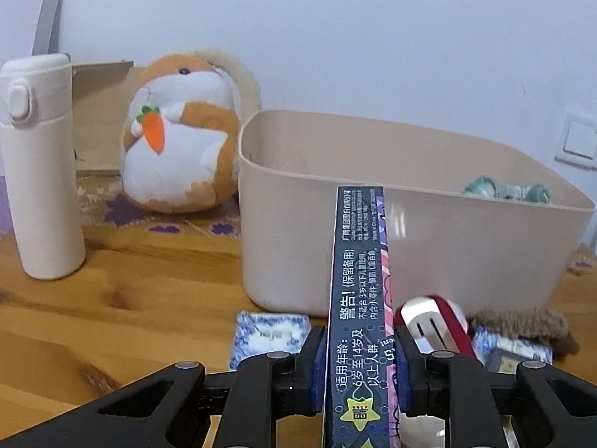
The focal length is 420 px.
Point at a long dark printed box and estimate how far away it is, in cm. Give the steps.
Location: (359, 296)
Edges: (328, 318), (392, 318)
Size in the image = 392 - 328 = 64 px
Physical size ~ 2.0 cm
Depth = focal length * physical size / size in the image = 420 * 2.0 / 64 = 13.1 cm
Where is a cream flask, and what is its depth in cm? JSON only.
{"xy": [44, 167], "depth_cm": 24.3}
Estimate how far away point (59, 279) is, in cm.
28.8
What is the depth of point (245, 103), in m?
0.402
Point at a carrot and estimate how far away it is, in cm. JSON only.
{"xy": [154, 130], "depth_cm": 35.9}
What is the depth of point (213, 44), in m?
0.487
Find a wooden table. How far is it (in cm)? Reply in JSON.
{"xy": [54, 344], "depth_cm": 22.7}
